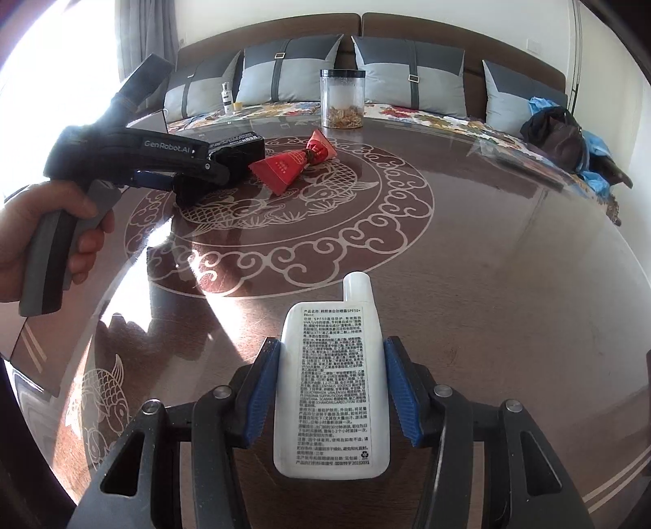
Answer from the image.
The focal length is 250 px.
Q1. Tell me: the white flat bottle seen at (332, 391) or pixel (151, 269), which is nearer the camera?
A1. white flat bottle seen at (332, 391)

